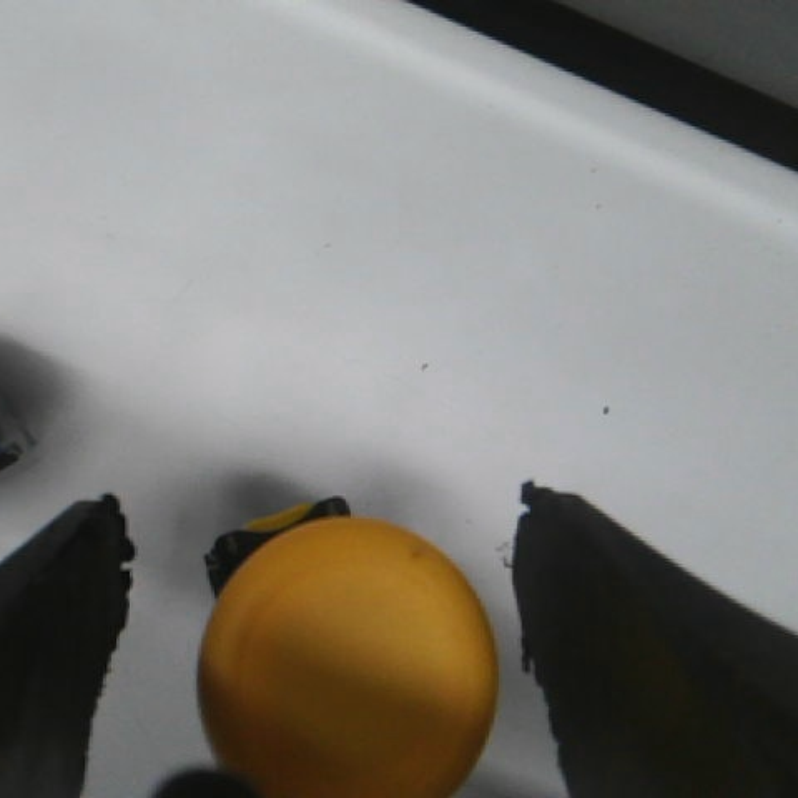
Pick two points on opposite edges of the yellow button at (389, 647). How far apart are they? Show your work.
Actual span ≈ 3.8 cm
Opposite edges: (201, 647), (496, 647)
Apparent span = 496 − 201 = 295 px
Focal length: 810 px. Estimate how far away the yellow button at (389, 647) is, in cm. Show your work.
Depth = focal length × actual span ÷ apparent span = 810 × 3.8 ÷ 295 = 10.4 cm
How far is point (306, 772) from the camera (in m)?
0.099
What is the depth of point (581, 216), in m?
0.202
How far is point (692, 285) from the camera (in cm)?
20.2
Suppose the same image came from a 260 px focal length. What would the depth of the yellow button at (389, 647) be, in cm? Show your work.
Depth = focal length × actual span ÷ apparent span = 260 × 3.8 ÷ 295 = 3.3 cm
